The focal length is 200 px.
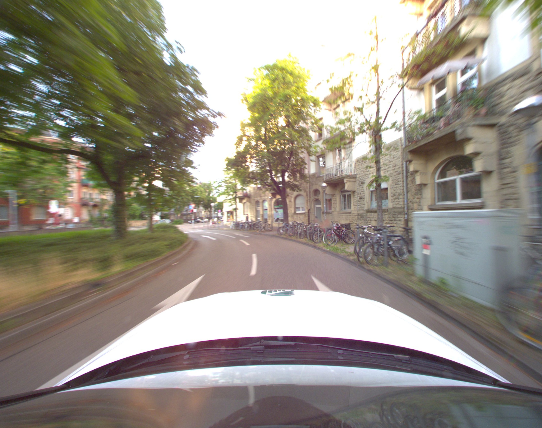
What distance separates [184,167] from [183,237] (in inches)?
168

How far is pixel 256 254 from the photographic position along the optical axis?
27.5 feet

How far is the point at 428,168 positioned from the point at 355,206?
6397mm

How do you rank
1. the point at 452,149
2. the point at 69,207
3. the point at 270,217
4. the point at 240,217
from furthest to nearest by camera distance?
the point at 69,207
the point at 240,217
the point at 270,217
the point at 452,149

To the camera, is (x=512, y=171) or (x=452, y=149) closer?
(x=512, y=171)

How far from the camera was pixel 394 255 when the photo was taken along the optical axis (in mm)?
5911

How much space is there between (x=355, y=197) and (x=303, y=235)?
5.67m

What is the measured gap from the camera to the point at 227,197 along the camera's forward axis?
90.4ft

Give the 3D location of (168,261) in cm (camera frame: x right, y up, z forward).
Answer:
(-385, -172, 731)

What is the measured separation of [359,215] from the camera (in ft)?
49.6

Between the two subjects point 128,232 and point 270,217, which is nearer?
point 128,232

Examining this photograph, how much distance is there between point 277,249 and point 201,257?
3.30m

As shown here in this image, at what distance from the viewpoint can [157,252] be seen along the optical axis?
23.7 ft

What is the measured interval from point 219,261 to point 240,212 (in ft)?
82.2

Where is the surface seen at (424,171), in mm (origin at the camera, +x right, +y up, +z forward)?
(7201, 1980, 9749)

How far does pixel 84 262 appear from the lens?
235 inches

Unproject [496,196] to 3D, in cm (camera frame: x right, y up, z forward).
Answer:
(759, 55, 695)

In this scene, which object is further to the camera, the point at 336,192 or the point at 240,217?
the point at 240,217

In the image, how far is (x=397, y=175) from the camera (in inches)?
461

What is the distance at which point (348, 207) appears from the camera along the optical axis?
17337mm

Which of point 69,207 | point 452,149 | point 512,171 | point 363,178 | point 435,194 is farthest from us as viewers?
point 69,207

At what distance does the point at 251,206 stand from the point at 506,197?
2619 centimetres

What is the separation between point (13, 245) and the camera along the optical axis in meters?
6.76
